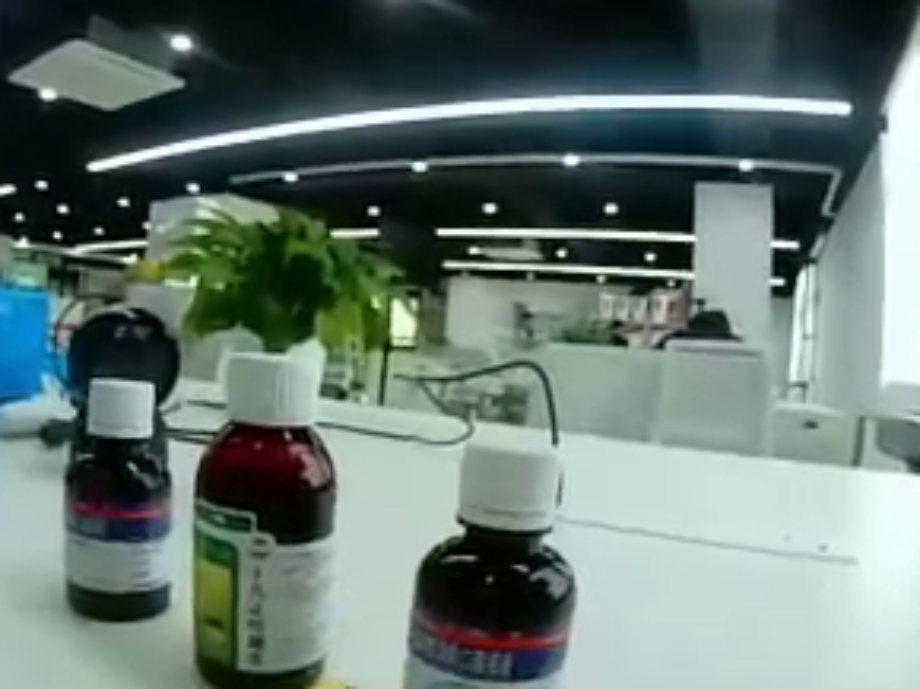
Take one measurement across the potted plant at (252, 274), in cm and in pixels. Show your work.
Physical size ~ 32.8 cm
Opposite edges: (172, 254), (387, 309)
Size in the image = sqrt((387 - 172)**2 + (309 - 254)**2) = 222 px
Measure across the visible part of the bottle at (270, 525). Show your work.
Physical size ~ 4.5 cm
Opposite edges: (195, 525), (331, 525)
Size in the image = 331 - 195 = 136 px
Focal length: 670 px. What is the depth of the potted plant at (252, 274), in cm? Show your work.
Depth = focal length * physical size / size in the image = 670 * 32.8 / 222 = 99.0 cm
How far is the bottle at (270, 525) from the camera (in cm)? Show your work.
Depth = focal length * physical size / size in the image = 670 * 4.5 / 136 = 22.2 cm
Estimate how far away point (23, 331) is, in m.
0.689
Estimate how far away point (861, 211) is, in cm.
391.1
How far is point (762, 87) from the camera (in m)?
3.381
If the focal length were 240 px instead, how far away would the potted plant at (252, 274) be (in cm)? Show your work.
Depth = focal length * physical size / size in the image = 240 * 32.8 / 222 = 35.5 cm
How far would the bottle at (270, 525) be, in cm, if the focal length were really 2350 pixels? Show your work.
Depth = focal length * physical size / size in the image = 2350 * 4.5 / 136 = 77.8 cm
